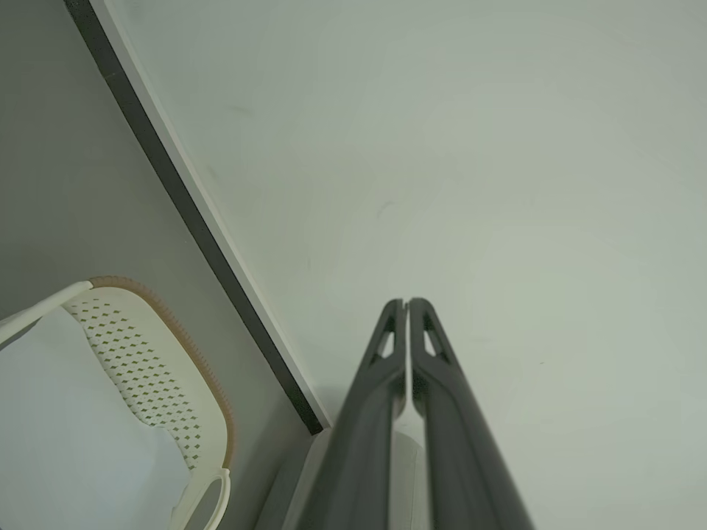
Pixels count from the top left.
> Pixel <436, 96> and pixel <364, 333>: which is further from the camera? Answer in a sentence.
Pixel <364, 333> is the more distant one.
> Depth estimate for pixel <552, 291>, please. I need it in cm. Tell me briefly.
About 61.7 cm.
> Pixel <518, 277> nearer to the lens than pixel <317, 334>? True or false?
True
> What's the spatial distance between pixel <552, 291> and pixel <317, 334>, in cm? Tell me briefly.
Just about 47.8 cm.
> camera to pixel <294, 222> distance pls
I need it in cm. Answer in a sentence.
I'd say 66.7 cm.
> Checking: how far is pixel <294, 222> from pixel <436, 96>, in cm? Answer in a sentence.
The distance is about 31.8 cm.
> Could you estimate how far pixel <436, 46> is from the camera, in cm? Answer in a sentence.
Pixel <436, 46> sits about 49.3 cm away.
